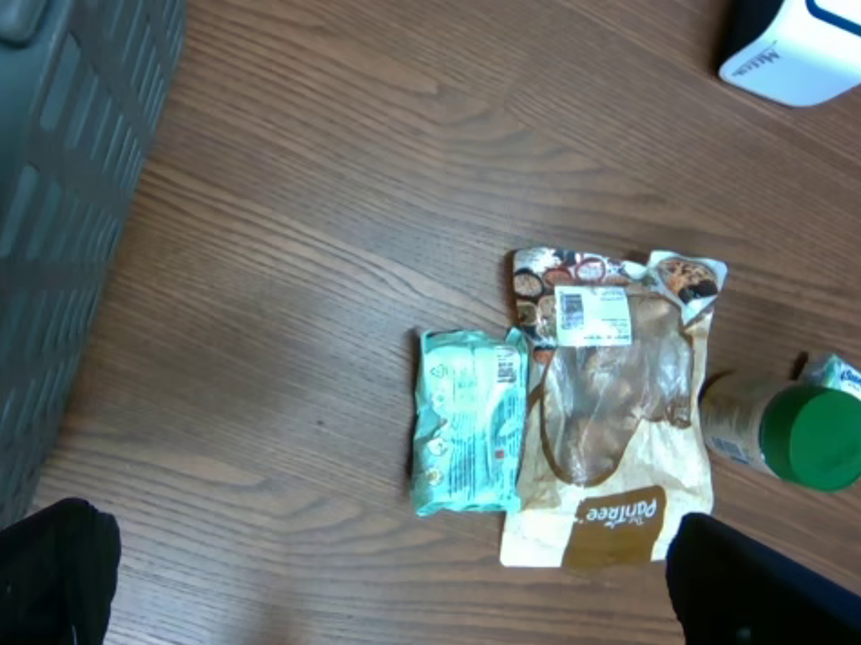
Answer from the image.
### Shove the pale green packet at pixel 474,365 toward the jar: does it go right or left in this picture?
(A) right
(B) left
(A) right

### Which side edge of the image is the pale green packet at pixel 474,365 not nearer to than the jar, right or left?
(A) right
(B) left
(A) right

